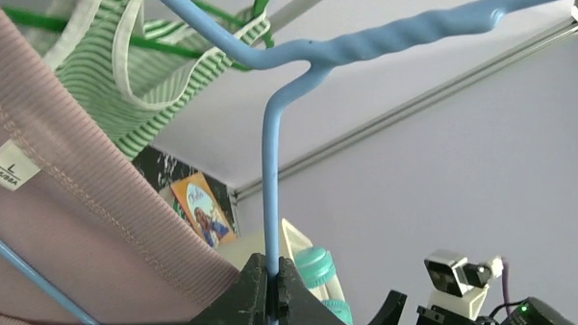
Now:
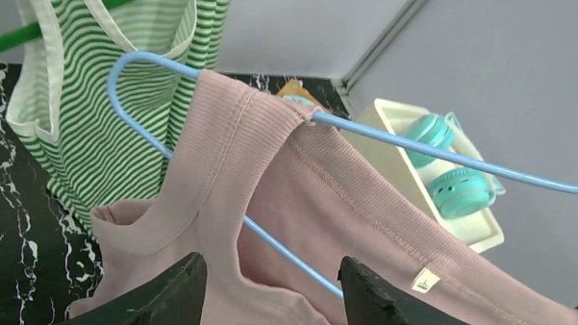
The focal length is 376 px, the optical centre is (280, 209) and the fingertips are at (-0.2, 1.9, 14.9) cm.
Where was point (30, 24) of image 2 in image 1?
[55, 17]
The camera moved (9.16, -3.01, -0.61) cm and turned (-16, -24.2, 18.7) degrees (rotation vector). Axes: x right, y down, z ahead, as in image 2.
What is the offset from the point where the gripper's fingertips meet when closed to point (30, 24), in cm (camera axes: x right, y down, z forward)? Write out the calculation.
Same point in image 1: (55, 17)
Lens distortion: small
Corrected for the turn = (55, 17) rotated by (16, 24.2, -18.7) degrees = (154, -24)
Parallax in x = 154 - 30 = 124 px
Pixels from centre = 154 - 280 = -126 px
Depth = (focal length × move right - pixels from centre × move ahead) / parallax = (376 × 9.16 - (-126) × (-0.61)) / 124 = (3444.16 - 76.86) / 124 = 3367.3 / 124 = 27.2 cm
Right of the camera ≈ -18.4 cm
Down from the camera ≈ -13.5 cm
From the fingertips = (right, down, depth) - fingertips = (-18.4, -13.5, 27.2) - (-0.2, 1.9, 14.9) = (-18.2, -15.4, 12.3) cm
Is that point where the fingertips would close? no
